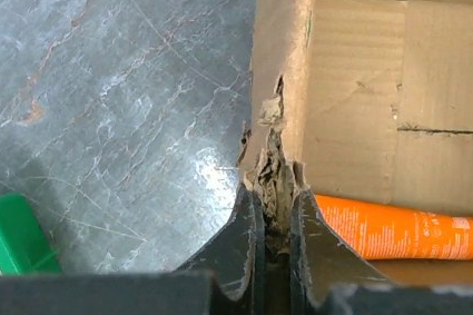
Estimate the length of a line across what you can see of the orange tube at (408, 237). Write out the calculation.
Actual size ≈ 3.2 cm
Edges: (406, 257), (413, 211)
Size in pixels = √((413 - 406)² + (257 - 211)²) = 47 px
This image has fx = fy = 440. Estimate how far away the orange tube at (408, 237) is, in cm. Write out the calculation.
Distance = focal length × actual size / size in pixels = 440 × 3.2 / 47 = 30.0 cm
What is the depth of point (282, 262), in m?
0.114
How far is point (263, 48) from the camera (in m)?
0.136
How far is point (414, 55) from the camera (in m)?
0.307
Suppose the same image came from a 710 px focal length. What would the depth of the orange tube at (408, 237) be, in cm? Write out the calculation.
Distance = focal length × actual size / size in pixels = 710 × 3.2 / 47 = 48.3 cm
